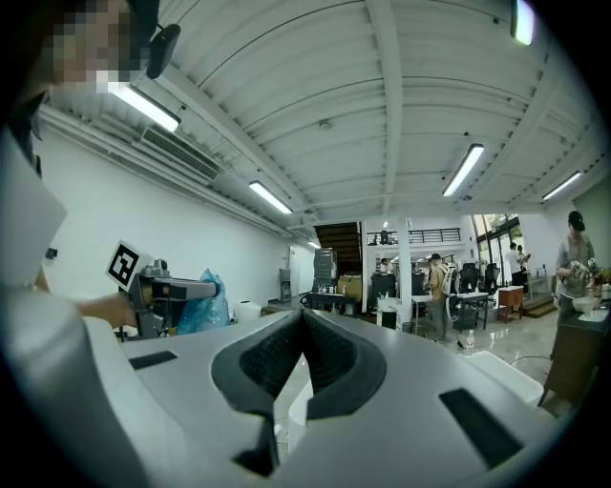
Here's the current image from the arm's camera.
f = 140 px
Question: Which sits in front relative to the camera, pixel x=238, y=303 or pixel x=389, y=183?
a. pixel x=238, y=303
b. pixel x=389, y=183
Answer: b

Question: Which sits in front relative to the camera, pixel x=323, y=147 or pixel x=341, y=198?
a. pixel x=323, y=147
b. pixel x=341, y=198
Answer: a

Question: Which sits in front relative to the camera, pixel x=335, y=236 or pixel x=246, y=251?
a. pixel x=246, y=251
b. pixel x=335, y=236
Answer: a

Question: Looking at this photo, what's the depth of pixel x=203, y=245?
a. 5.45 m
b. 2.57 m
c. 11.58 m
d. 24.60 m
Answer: b

